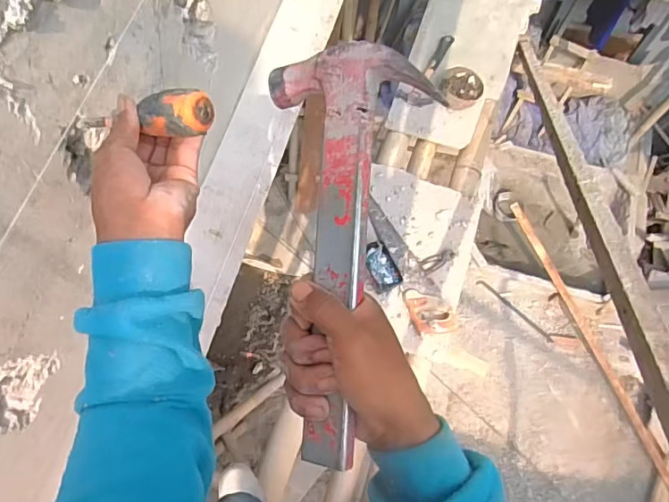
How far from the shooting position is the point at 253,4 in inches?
30.02

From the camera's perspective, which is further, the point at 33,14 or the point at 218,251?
the point at 218,251

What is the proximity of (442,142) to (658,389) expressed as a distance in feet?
3.748

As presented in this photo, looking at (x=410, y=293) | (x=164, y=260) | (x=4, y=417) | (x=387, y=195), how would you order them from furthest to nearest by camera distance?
(x=387, y=195) → (x=410, y=293) → (x=4, y=417) → (x=164, y=260)

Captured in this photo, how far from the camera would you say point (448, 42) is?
1.703 metres

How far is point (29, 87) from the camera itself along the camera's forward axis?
39.4 centimetres

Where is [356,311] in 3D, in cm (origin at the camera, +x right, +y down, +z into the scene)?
(1.4, 3.9, 32.6)

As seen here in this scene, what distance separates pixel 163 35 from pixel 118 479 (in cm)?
45.0

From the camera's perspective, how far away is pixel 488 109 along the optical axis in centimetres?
164.5

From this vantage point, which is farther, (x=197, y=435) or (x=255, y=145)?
(x=255, y=145)

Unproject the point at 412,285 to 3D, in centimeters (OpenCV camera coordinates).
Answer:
(21.4, 9.5, 141.1)

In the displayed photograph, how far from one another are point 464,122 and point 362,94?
137.7 centimetres

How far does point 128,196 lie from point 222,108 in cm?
44.5

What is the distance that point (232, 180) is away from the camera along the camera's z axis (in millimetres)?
772

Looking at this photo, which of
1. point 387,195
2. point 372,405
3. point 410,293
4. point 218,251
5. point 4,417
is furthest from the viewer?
point 387,195

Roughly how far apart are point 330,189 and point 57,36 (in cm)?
26.4

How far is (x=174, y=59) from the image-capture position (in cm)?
58.4

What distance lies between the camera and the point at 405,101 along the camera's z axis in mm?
1658

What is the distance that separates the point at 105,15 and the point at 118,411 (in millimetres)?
353

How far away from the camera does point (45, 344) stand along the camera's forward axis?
48.6 cm

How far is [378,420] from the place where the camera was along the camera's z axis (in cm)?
31.4

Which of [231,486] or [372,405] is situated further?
[231,486]

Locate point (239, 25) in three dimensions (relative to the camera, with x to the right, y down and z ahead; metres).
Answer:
(-0.137, -0.327, 0.737)
